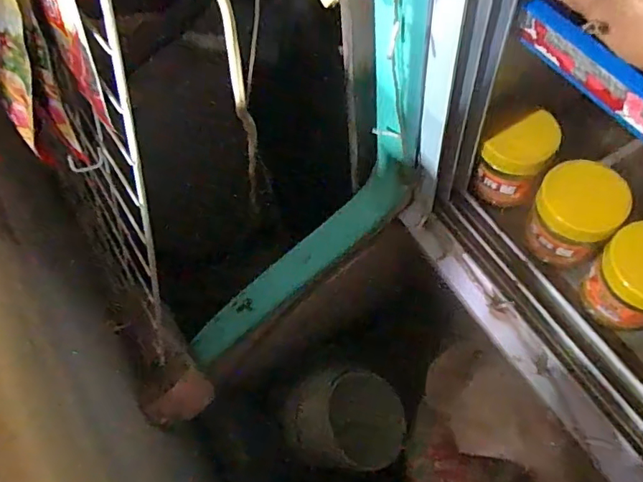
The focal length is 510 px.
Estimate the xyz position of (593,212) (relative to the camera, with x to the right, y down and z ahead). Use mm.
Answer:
(226, -25, 409)

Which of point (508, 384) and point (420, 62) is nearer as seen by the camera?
point (420, 62)

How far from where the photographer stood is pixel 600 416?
0.413 metres

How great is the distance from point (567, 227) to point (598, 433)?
0.554 feet

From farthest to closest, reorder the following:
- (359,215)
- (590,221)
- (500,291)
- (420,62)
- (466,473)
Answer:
(466,473) > (359,215) > (500,291) > (590,221) > (420,62)

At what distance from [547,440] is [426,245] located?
0.204 metres

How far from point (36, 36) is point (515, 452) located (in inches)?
19.55

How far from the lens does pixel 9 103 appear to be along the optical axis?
36.9cm

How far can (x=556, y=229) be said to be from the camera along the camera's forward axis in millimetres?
421

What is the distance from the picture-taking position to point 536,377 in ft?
1.478

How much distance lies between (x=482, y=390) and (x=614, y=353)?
123 mm

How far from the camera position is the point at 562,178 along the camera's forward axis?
0.416m

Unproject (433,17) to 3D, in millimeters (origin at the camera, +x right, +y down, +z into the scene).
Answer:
(74, -148, 322)

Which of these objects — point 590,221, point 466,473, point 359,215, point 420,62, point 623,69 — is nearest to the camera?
point 623,69

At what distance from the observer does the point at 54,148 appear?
0.400 metres

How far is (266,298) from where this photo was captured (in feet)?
1.842

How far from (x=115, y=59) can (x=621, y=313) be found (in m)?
0.413

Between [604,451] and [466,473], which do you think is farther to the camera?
[466,473]

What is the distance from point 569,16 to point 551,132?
0.488 feet

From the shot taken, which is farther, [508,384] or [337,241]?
[337,241]

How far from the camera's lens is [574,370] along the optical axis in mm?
432

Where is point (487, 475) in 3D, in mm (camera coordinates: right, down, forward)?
(191, 265, 587)

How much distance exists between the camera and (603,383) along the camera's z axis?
425 mm
